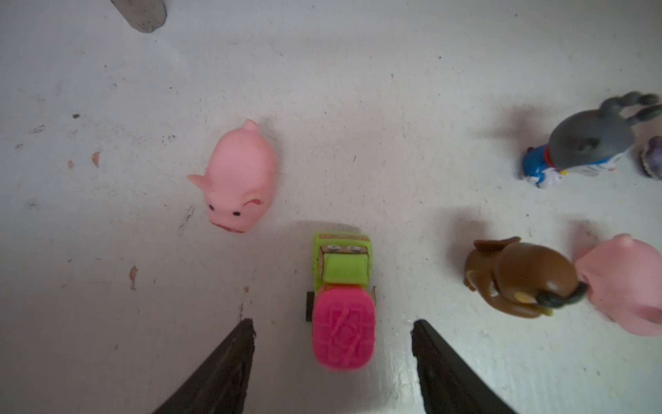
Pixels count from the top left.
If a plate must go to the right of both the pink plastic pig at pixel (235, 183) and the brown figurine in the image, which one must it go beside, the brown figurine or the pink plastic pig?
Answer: The brown figurine.
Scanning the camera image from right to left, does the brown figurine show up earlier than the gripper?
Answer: Yes.
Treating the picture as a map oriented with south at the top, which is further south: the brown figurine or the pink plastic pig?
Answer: The pink plastic pig.
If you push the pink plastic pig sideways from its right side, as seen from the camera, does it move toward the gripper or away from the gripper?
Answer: Away from the gripper.
